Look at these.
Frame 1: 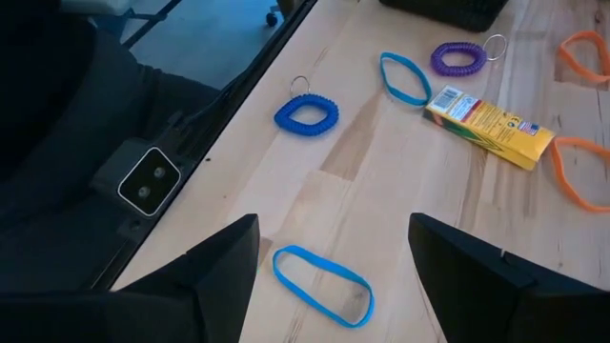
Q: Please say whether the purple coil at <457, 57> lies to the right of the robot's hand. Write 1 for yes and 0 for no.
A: 1
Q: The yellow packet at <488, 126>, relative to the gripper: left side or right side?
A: right
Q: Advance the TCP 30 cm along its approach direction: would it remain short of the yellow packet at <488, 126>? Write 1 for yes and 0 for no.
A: 0
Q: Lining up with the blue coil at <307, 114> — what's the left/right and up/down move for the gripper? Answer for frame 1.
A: left by 1.5 cm, up by 0.3 cm
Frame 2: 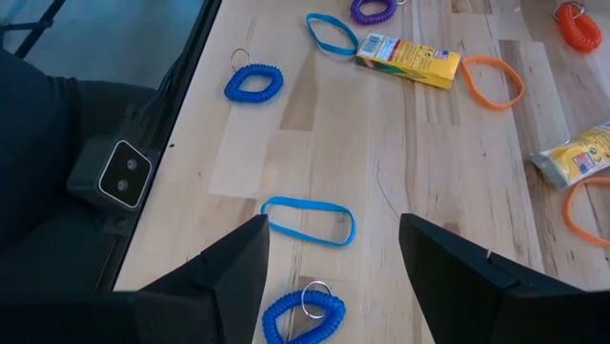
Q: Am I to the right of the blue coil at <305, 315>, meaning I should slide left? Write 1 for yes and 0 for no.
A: 1
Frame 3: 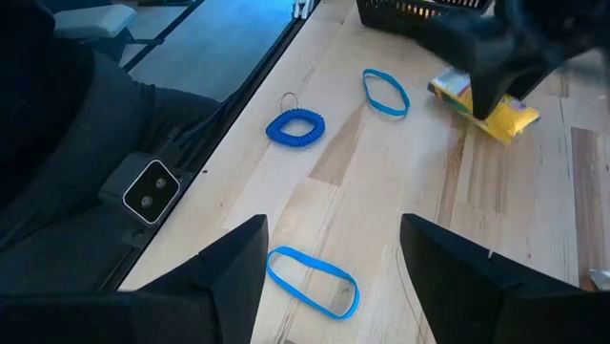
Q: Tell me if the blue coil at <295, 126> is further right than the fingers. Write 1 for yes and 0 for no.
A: 0
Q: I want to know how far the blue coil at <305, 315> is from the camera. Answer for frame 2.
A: 21.6 cm
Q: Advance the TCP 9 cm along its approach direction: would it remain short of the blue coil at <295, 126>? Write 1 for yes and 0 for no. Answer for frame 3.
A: 1
